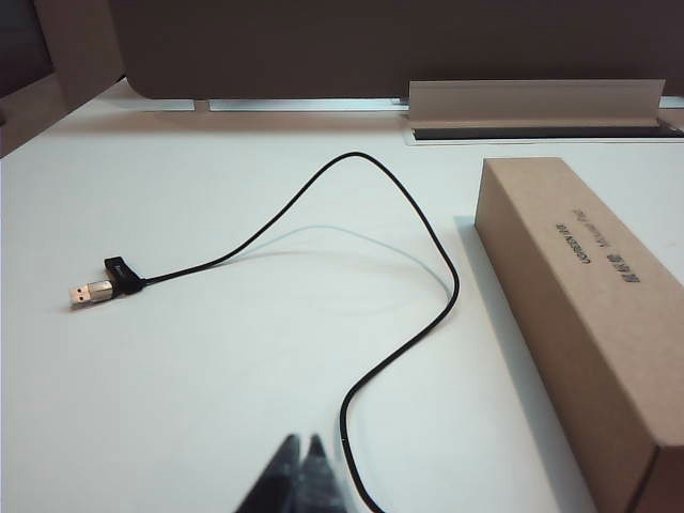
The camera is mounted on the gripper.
Prompt: For this image, is the camera closer to point <66, 267> or not, when compared with point <413, 415>? True or false?
Response: False.

Prompt: For this image, is the camera closer to point <29, 473> or not, when compared with point <278, 83>? True or false?
Response: True.

Prompt: For this image, is the camera closer to point <569, 104> or not, when compared with point <176, 484>? True or false?
Response: False.

Prompt: Measure how far point <569, 104> and point <284, 422> are from each other. Roughly is fine. Say it as you would aloud.
Response: Sixty-six centimetres.

Prompt: Between point <29, 473> and point <66, 267>, what's the distance? Roughly is fine. Say it as you would aloud.
Response: Twenty centimetres.

Prompt: Guess how far point <284, 422> is from the lens. Roughly is fine. Say it as you would aloud.
Response: Twenty-seven centimetres.

